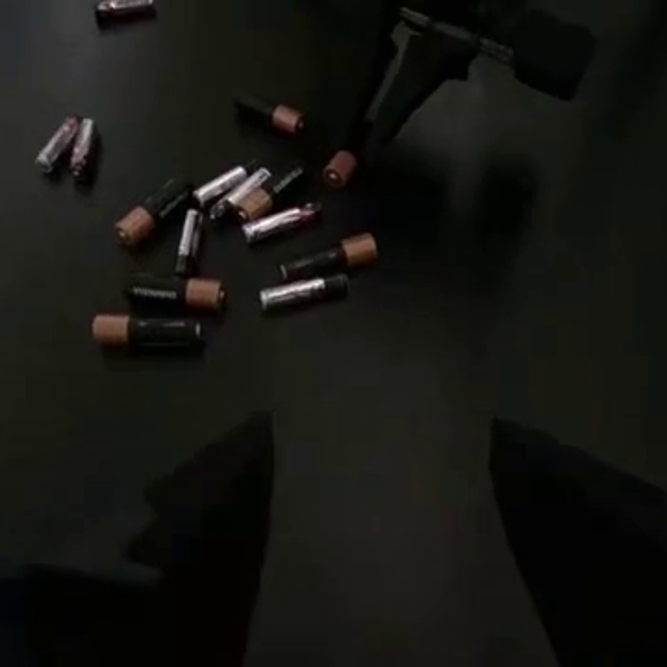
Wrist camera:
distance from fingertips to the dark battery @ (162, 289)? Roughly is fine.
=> The gap is 0.21m.
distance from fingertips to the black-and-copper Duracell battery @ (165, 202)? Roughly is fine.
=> The gap is 0.25m.
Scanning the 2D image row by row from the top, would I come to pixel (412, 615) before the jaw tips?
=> No.
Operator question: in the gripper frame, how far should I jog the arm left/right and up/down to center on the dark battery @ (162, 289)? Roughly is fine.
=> Move 0.09m left and 0.02m down.
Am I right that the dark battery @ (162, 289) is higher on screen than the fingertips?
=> Yes.
